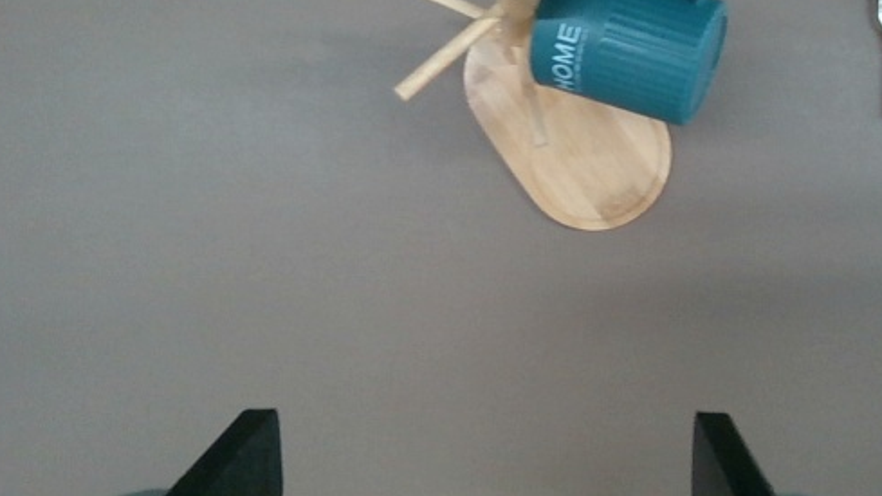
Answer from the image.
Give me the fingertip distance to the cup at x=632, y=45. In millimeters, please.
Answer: about 272 mm
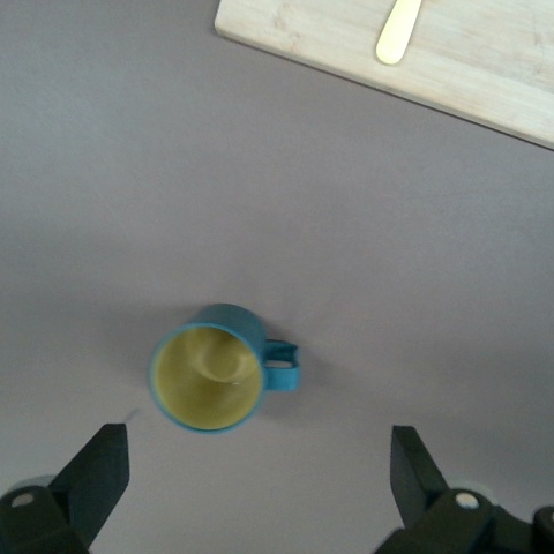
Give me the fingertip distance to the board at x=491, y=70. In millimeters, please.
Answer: about 357 mm
